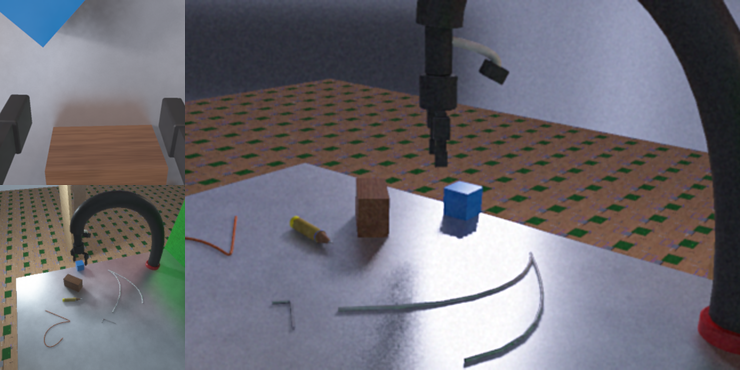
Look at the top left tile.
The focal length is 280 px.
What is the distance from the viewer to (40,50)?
0.233 meters

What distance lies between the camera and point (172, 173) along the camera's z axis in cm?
29.8

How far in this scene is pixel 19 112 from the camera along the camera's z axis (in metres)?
0.124

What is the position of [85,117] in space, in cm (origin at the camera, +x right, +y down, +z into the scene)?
(-0.6, 2.4, 26.4)

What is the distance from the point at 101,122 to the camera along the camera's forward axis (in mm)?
267

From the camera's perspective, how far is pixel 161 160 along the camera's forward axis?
22.3 cm

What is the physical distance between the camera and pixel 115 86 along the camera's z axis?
0.819 ft

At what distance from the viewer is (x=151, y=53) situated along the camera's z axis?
0.774ft

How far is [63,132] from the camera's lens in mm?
259

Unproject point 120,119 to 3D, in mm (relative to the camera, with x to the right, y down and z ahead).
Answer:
(26, 25, 265)

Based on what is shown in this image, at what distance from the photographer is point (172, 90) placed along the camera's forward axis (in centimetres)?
25.2
